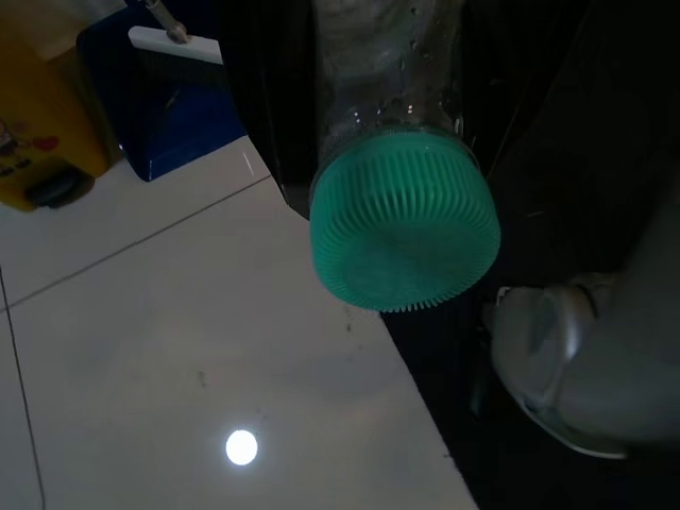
Prompt: does the camera sit more than 3 centimeters from the ribbed green cap at x=403, y=228
Answer yes or no.
Response: yes

Prompt: Checking: how far is the ribbed green cap at x=403, y=228 from the point at x=425, y=397 in cm?
Response: 55.4

Prompt: Let me know the depth of the point at x=437, y=459. Use cm.
Response: 55.3

Prompt: Could you work out the distance between the point at x=457, y=209 and the point at x=262, y=430 in cm?
Response: 59.3

Prompt: Give me the range from the camera to the point at x=250, y=407. Use cm.
Response: 59.8

Prompt: Does the camera see the point at x=457, y=209 from a shorter distance than the point at x=262, y=430? Answer yes or no.
Response: yes

Prompt: Is the gap between the camera and the point at x=237, y=158 smaller than 100 centimeters? Answer yes or no.
Response: yes

